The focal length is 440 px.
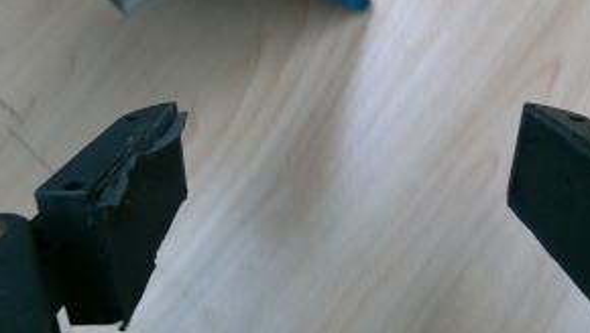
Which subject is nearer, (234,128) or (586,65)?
(586,65)

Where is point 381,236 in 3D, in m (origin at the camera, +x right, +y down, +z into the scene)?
(0.034, 0.027, 0.171)

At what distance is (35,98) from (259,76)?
0.460ft

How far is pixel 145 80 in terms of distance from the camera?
0.24 meters

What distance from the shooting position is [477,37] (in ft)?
0.62

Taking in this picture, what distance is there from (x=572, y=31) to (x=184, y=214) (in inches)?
7.35

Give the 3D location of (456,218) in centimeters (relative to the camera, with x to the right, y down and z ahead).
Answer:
(6.1, 1.9, 16.5)

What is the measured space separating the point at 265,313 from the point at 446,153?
0.10 meters

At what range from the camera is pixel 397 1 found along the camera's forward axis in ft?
0.69

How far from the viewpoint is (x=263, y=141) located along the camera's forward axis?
20.4 cm

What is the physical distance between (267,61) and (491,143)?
11.3cm

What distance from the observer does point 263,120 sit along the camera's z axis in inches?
8.18

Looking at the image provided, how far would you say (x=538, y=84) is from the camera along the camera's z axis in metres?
0.17

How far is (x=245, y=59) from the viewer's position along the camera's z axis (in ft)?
0.74

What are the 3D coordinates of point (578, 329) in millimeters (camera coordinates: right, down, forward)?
(92, 53, 140)

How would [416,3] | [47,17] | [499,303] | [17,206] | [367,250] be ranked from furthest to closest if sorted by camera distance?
[47,17], [17,206], [416,3], [367,250], [499,303]

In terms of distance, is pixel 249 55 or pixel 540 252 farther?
pixel 249 55

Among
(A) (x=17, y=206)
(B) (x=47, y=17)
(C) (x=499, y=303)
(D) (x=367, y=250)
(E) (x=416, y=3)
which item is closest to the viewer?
(C) (x=499, y=303)

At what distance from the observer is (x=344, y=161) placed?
0.616ft

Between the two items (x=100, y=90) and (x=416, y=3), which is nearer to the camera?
(x=416, y=3)

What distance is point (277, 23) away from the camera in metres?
0.23

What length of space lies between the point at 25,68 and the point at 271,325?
22.5cm

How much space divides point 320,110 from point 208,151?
56 mm
